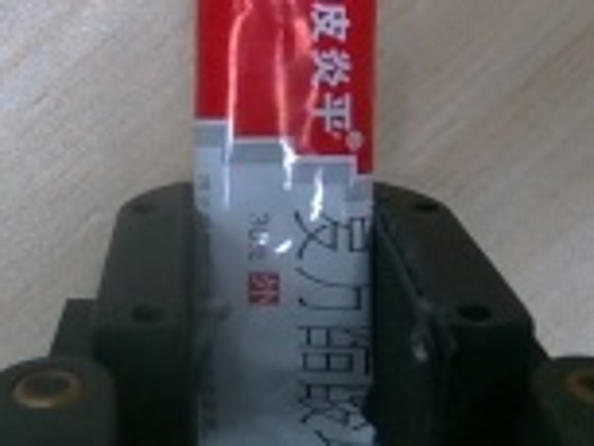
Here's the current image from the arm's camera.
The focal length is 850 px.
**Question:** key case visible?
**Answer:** No

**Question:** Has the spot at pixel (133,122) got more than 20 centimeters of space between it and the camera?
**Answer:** No

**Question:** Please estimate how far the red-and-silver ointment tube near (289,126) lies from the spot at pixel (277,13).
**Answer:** ~1.1 centimeters

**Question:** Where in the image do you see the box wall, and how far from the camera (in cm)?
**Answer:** Not in view

